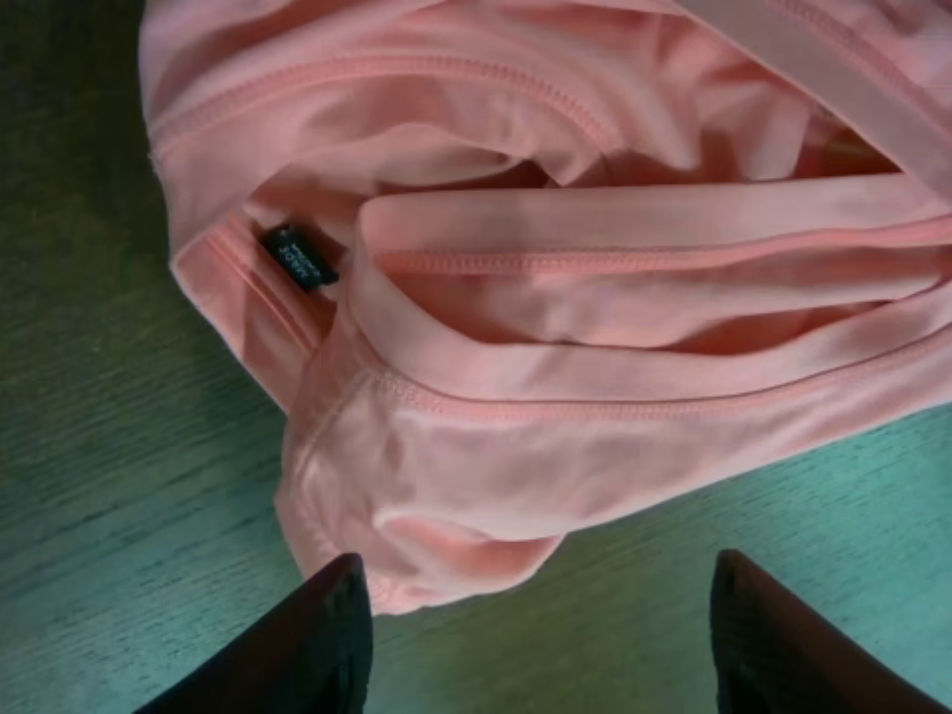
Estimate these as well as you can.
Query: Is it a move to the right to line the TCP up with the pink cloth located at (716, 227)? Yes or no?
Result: yes
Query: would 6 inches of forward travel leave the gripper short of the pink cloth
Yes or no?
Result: no
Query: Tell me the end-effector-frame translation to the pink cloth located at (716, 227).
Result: 1.7 inches to the right; 1.2 inches up; 3.6 inches forward
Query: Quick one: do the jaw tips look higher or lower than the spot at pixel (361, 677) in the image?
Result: higher
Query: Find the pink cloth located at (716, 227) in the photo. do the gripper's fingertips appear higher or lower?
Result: lower
